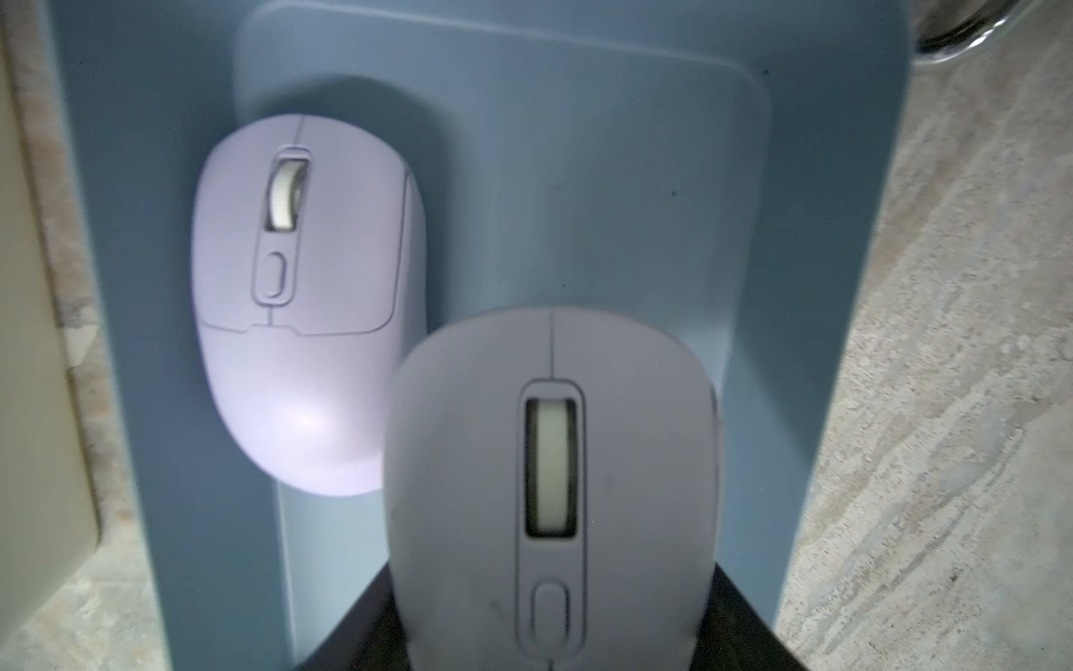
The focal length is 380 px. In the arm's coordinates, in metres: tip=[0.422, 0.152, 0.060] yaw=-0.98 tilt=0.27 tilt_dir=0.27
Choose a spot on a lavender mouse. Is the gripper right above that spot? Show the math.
Lavender mouse: at (464, 464)
Where the gripper would land: (534, 442)
Error right in the picture ≈ -0.015 m
Error up in the picture ≈ 0.038 m, after correcting for the viewing angle (in raw pixels, the point is below the landing spot)
Picture right, in the arm's axes = (cos(yaw), sin(yaw)) = (cos(-0.98), sin(-0.98)) = (0.557, -0.830)
Picture up, in the arm's axes = (-sin(yaw), cos(yaw)) = (0.830, 0.557)
Move = error right * picture right + error up * picture up = -0.015 * (0.557, -0.830) + 0.038 * (0.830, 0.557) = (0.023, 0.034) m
Target = tip + move = (0.422, 0.152) + (0.023, 0.034) = (0.445, 0.186) m
Length of the move = sqrt(0.023^2 + 0.034^2) = 0.041 m
Lined up (within 0.02 m)? 0.041 >= 0.02, so no
